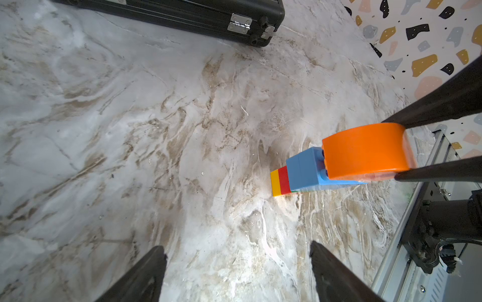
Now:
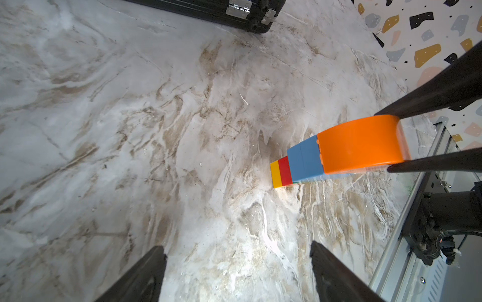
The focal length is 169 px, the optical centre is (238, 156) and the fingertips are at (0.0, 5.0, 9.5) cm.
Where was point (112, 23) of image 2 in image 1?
[120, 41]
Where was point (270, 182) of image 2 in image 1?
[270, 190]
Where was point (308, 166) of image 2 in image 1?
[306, 174]
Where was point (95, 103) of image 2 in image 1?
[104, 116]
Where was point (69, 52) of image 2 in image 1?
[81, 69]
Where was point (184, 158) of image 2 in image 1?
[186, 167]
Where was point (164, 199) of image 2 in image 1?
[167, 207]
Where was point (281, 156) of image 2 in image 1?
[280, 165]
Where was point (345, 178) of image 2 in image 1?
[344, 186]
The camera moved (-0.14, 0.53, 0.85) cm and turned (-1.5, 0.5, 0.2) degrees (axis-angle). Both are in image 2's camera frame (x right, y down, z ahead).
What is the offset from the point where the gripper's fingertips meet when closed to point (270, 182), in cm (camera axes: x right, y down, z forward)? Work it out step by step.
Match in image 1: (270, 190)
Lens distortion: small
Without the rotation = (270, 190) rotated by (1.5, -0.5, -0.2) degrees = (268, 185)
Shift in y = 185 - 182 = 3 px, too small to triangulate
Depth: about 22.5 cm
Right of the camera: about 4.3 cm
Down from the camera: about 3.2 cm
Offset = (right, down, depth) - fingertips = (4.3, 3.2, 22.5) - (0.0, 5.0, 9.5) = (4.3, -1.8, 13.0) cm
Would closing now pinch that exact spot? no
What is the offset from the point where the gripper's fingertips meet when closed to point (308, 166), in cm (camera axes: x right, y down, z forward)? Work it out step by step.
Match in image 1: (306, 174)
Lens distortion: small
Without the rotation = (306, 174) rotated by (1.5, -0.5, -0.2) degrees = (304, 169)
Shift in x = 304 - 308 = -4 px, too small to triangulate
Depth: about 14.9 cm
Right of the camera = (x - centre x) * depth / focal length = (308 - 238) * 14.9 / 169 = 6.2 cm
Down from the camera = (y - centre y) * depth / focal length = (166 - 156) * 14.9 / 169 = 0.9 cm
Offset = (right, down, depth) - fingertips = (6.2, 0.9, 14.9) - (0.0, 5.0, 9.5) = (6.2, -4.1, 5.4) cm
Would closing now pinch that exact spot? no
